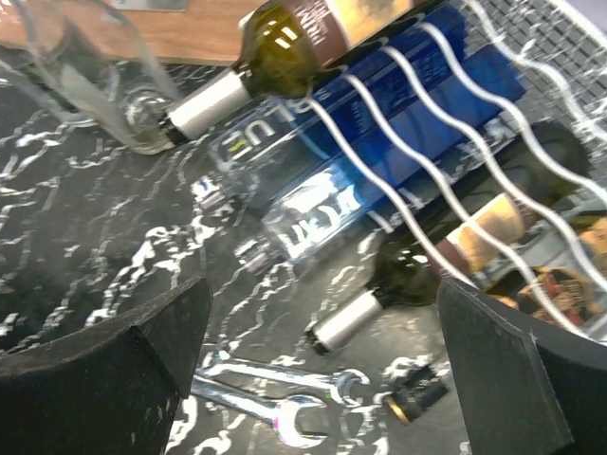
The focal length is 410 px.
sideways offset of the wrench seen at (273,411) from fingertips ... 5.0 cm left
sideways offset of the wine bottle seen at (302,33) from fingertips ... 1.4 cm left
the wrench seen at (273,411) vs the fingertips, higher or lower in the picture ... lower
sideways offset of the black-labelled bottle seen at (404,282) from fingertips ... 6.8 cm right
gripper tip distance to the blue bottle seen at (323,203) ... 21.9 cm
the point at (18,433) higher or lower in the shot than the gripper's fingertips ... lower
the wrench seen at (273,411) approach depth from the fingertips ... 3.8 cm
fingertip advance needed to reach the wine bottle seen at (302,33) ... 21.0 cm
